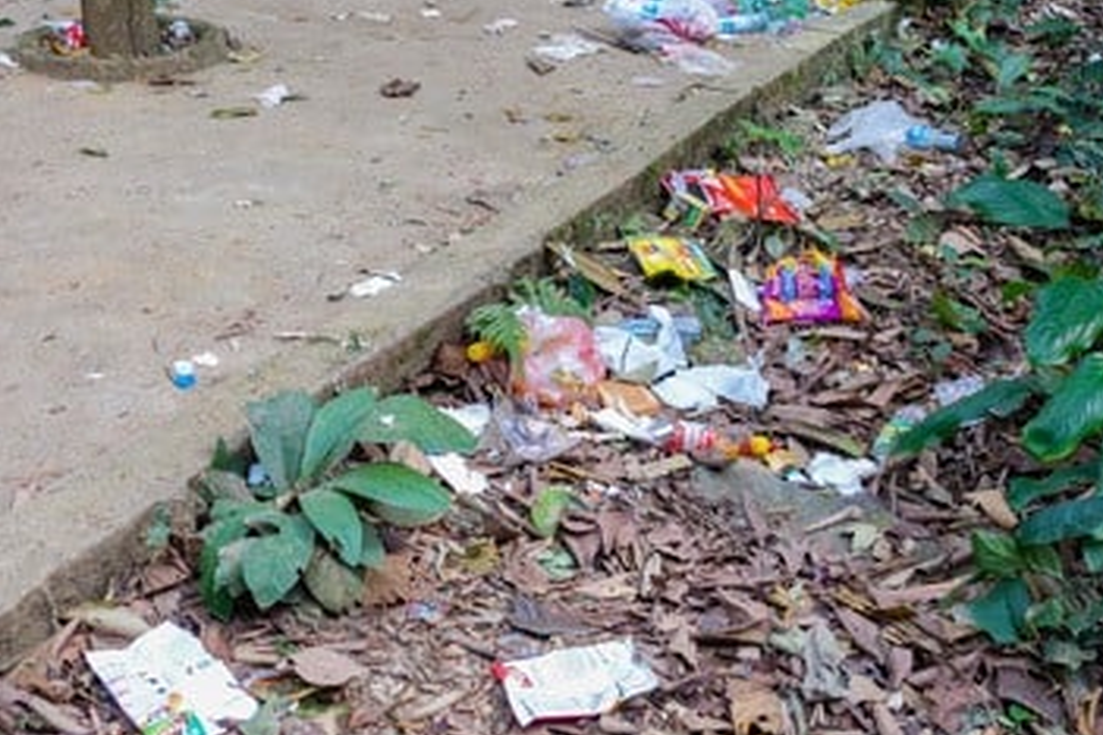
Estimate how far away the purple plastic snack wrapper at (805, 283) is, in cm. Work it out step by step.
Edges: (759, 307), (863, 307)
Actual size ≈ 29.4 cm
Size in the image = 863 - 759 = 104 px
Focal length ≈ 1340 px
Depth = focal length · actual size / size in the image = 1340 · 29.4 / 104 = 378.8 cm
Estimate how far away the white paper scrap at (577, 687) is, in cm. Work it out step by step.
Edges: (503, 694), (654, 670)
Actual size ≈ 25.7 cm
Size in the image = √((654 - 503)² + (694 - 670)²) = 153 px
Depth = focal length · actual size / size in the image = 1340 · 25.7 / 153 = 225.1 cm
